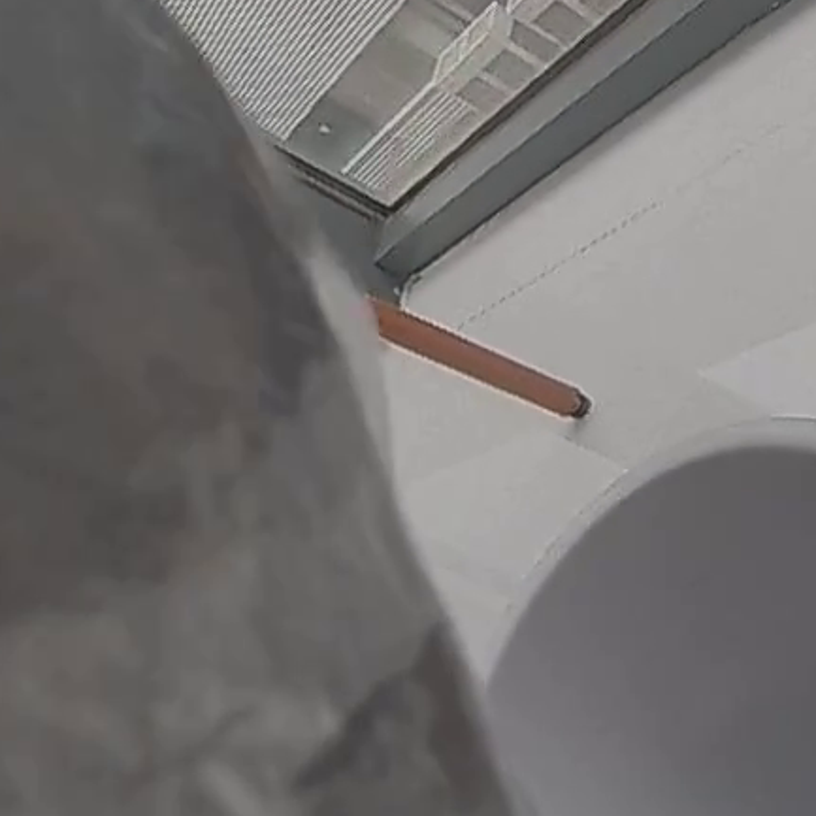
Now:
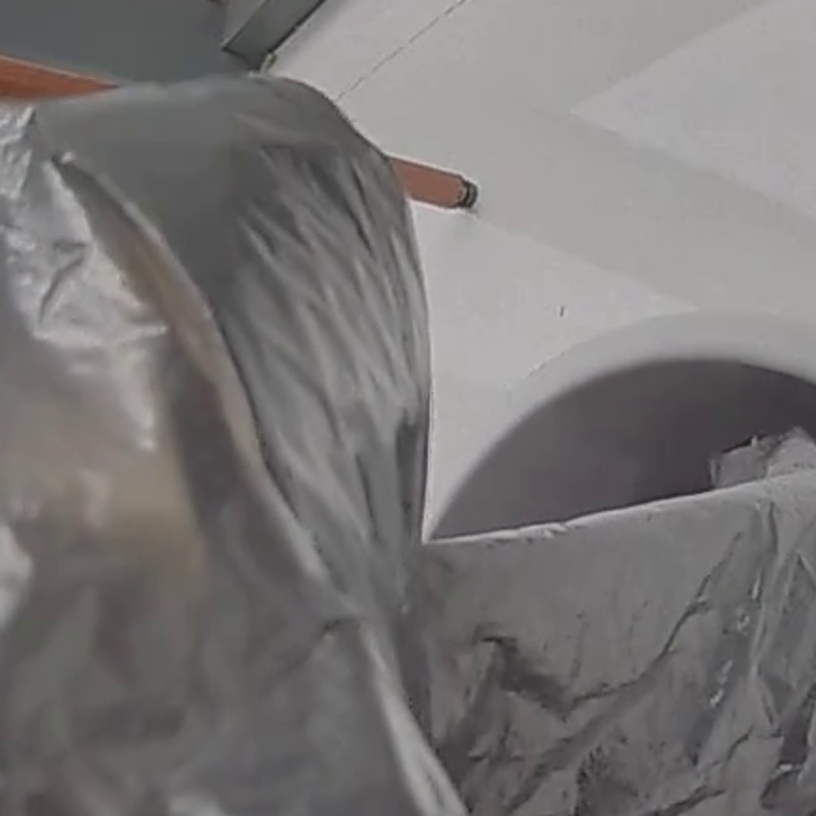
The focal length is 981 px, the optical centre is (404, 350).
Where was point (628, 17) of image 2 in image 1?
[721, 253]
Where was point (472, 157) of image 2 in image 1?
[583, 374]
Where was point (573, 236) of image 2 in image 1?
[658, 434]
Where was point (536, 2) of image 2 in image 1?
[644, 237]
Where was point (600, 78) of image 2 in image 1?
[693, 302]
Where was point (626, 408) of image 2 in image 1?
[686, 487]
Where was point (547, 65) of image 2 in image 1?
[649, 289]
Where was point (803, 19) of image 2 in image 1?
out of view
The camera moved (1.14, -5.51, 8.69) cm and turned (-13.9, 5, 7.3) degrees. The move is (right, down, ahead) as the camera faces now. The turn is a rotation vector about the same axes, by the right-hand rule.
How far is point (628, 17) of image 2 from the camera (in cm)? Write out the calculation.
In image 1: (721, 253)
Lens distortion: too large to triangulate
Depth ~ 58.2 cm
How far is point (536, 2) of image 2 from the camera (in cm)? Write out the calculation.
In image 1: (644, 237)
Lens distortion: too large to triangulate
Depth ~ 67.2 cm
